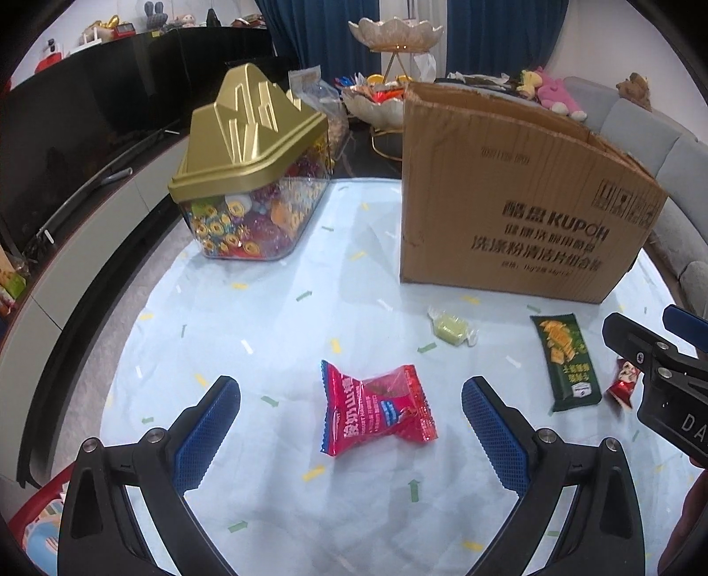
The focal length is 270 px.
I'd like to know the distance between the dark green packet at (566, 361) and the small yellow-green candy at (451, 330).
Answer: 10.1 cm.
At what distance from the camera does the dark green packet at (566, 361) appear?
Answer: 15.8 cm.
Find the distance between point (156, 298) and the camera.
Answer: 23.6 cm.
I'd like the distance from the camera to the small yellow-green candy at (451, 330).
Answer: 18.9 cm.
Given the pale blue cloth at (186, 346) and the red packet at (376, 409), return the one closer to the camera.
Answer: The red packet.
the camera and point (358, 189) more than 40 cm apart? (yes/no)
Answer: No.
